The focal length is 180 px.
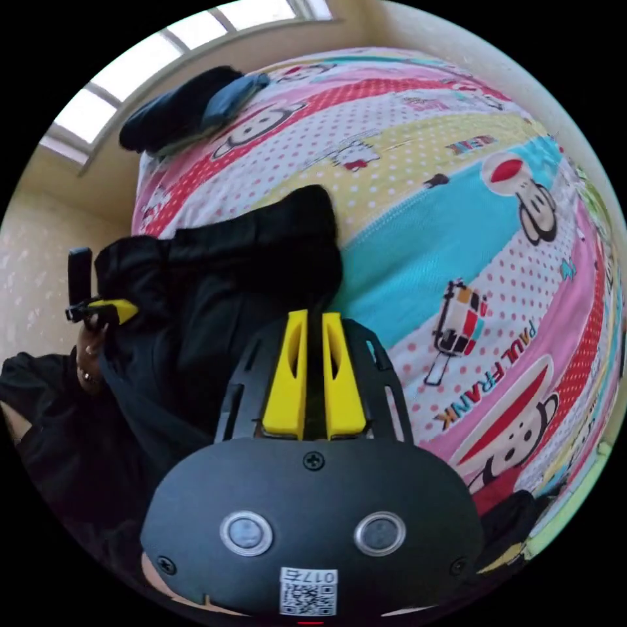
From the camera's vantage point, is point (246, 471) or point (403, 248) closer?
point (246, 471)

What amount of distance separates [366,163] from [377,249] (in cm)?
11.6

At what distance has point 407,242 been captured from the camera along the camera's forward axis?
154 millimetres

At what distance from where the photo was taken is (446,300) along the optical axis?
0.482ft

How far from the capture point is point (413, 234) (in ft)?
0.502

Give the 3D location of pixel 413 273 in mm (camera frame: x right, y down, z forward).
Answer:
(94, -43, 153)

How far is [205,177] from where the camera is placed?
0.686 feet

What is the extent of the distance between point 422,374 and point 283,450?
0.507 feet

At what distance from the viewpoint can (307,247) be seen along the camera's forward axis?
159mm

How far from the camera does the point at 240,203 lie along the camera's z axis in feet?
0.621

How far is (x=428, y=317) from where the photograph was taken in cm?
15.0

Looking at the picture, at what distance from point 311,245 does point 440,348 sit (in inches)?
6.09

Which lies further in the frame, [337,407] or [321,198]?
[321,198]

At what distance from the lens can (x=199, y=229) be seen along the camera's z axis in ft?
0.610

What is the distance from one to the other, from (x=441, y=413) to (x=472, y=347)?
74 millimetres

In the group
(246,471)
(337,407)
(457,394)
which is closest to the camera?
(246,471)

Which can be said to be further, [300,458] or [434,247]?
[434,247]

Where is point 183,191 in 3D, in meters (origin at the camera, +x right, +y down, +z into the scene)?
(-0.214, -0.214, 0.215)

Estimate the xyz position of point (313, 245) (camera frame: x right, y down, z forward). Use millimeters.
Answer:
(1, -67, 159)

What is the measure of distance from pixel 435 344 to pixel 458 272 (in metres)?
0.076

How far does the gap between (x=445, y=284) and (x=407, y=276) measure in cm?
4.0

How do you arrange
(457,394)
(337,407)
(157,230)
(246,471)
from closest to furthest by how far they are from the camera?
(246,471) < (337,407) < (457,394) < (157,230)

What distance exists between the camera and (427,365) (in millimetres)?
150
